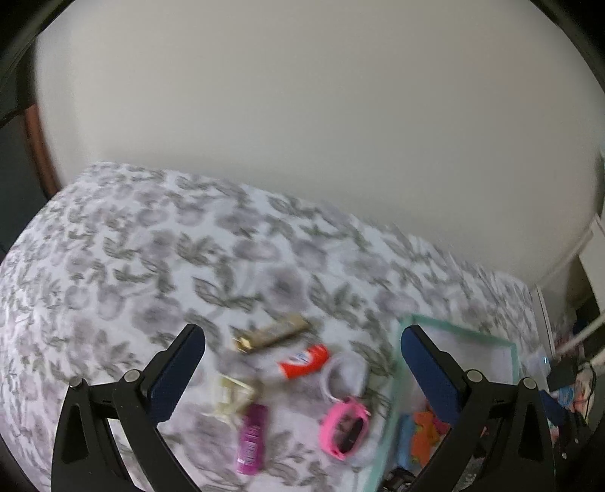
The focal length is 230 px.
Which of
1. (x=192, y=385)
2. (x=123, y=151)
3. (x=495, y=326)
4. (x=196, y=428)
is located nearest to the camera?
(x=196, y=428)

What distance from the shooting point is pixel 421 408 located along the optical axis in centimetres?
20.6

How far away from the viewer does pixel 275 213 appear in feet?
1.239

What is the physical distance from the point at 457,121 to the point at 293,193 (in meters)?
0.325

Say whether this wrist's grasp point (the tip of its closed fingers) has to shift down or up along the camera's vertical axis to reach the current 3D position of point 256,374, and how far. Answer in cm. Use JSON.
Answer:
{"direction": "down", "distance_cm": 8.6}

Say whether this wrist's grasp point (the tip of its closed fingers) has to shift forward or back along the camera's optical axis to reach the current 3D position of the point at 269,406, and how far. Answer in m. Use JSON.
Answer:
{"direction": "forward", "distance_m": 0.071}

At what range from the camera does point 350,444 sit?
0.577 feet

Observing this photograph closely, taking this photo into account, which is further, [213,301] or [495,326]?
[495,326]

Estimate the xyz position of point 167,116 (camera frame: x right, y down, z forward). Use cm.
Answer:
(-29.0, -31.0, 36.9)

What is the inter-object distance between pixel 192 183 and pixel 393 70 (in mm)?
413

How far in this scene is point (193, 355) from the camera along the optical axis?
0.301ft

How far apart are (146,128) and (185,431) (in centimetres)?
59.5

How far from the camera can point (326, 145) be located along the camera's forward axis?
35.3 cm

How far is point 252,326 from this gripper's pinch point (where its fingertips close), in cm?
14.3

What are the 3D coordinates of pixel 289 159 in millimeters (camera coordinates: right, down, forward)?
(-22, -180, 387)

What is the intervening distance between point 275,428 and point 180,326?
0.514 ft

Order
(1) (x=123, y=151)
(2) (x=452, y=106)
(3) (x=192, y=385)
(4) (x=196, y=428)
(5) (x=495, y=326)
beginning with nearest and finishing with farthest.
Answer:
(4) (x=196, y=428), (3) (x=192, y=385), (2) (x=452, y=106), (5) (x=495, y=326), (1) (x=123, y=151)

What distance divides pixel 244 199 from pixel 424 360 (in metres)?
0.376

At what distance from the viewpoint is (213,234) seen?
334 millimetres

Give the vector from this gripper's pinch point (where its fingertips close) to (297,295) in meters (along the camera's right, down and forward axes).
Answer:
(-0.006, 0.008, 0.158)

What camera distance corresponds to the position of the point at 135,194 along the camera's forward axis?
0.375 meters

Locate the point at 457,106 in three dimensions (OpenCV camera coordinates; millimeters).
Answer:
(237, -234, 235)

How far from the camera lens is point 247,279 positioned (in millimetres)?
291

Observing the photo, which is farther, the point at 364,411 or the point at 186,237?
the point at 186,237

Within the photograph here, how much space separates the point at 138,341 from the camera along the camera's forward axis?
0.215 m

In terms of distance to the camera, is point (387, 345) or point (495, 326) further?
point (495, 326)

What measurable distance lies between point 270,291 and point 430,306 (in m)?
0.231
